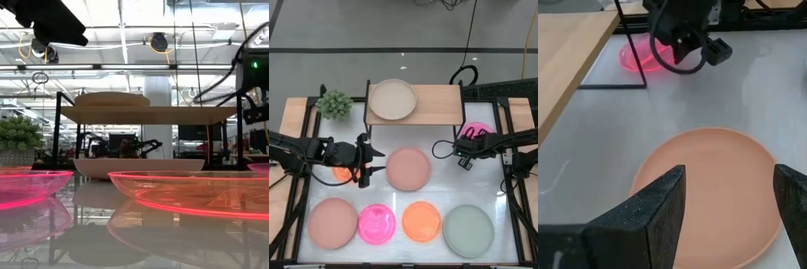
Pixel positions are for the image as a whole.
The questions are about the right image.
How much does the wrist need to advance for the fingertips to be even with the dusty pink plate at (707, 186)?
19.8 centimetres or so.
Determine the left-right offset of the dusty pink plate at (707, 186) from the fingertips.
1.3 centimetres left, more or less.
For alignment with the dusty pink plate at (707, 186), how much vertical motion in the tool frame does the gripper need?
About 12.4 centimetres down.
